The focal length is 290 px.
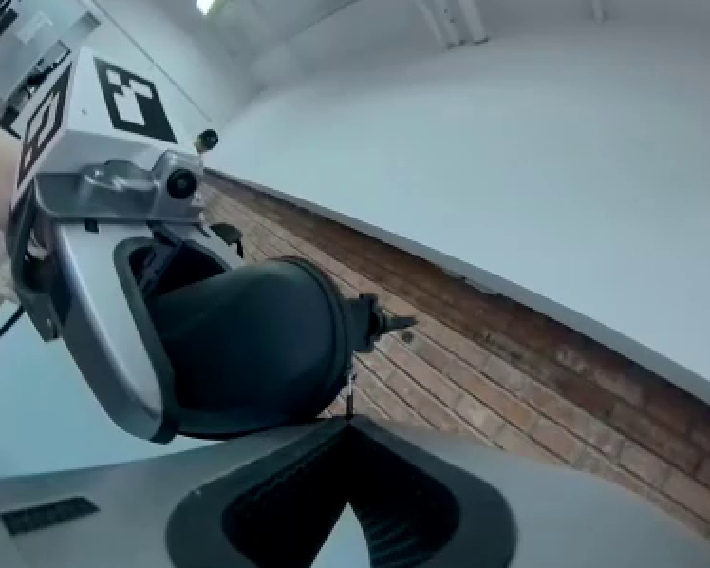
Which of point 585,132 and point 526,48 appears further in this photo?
point 526,48

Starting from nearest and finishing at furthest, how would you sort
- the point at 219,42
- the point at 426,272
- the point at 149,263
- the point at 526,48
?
1. the point at 149,263
2. the point at 426,272
3. the point at 526,48
4. the point at 219,42

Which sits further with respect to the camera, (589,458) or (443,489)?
(589,458)

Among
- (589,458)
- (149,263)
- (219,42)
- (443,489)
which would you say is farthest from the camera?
(219,42)

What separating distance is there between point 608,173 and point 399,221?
669 millimetres

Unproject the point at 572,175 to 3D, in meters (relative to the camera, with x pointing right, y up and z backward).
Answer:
(0.644, 0.317, -0.702)

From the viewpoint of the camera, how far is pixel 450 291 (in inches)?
32.64

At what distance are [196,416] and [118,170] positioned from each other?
121mm

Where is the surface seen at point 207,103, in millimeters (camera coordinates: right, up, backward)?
(-2047, 2508, -3339)

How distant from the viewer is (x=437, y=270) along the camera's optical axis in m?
0.891

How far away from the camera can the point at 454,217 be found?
0.850m

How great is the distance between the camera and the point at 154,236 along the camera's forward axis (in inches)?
5.45

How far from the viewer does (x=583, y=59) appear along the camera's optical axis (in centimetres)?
93.7

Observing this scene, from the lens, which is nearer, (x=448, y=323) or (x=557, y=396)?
(x=557, y=396)

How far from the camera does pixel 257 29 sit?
2798 millimetres

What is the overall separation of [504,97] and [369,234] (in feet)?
2.894

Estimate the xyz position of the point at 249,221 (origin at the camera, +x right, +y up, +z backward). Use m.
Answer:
(-0.690, 0.410, -1.792)

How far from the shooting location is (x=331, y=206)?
1.212m

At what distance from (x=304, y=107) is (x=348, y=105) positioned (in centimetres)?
68.1

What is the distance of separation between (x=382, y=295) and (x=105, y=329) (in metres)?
0.887

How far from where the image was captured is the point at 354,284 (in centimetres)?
104.2

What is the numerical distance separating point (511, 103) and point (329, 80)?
202.4 centimetres

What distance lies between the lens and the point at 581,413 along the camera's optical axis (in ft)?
1.654
